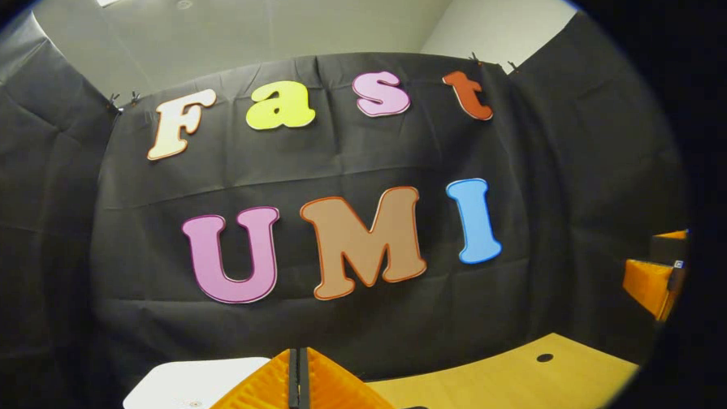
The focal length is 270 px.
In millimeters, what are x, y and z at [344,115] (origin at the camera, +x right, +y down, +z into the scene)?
(-49, -322, 777)

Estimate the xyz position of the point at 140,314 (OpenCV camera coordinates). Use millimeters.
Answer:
(-674, 389, 503)

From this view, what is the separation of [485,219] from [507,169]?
21.6cm

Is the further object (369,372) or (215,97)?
(215,97)

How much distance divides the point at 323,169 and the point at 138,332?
851 millimetres

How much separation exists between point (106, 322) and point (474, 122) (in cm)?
147.4

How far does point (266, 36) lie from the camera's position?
1.528 meters

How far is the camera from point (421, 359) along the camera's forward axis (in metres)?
0.644

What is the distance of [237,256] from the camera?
62.7 cm

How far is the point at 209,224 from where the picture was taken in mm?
626

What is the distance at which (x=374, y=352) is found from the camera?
63.5 cm

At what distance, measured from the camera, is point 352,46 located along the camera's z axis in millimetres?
1807

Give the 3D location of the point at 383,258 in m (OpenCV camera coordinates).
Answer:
(0.058, 0.163, 0.679)

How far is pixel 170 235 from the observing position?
60.1 cm

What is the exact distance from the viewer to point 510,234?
722 millimetres

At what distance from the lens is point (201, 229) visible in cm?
62.0

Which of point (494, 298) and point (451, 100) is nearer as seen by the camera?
point (494, 298)

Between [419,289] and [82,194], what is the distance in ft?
3.746

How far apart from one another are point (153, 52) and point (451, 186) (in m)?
2.335

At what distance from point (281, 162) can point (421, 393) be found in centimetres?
81.5
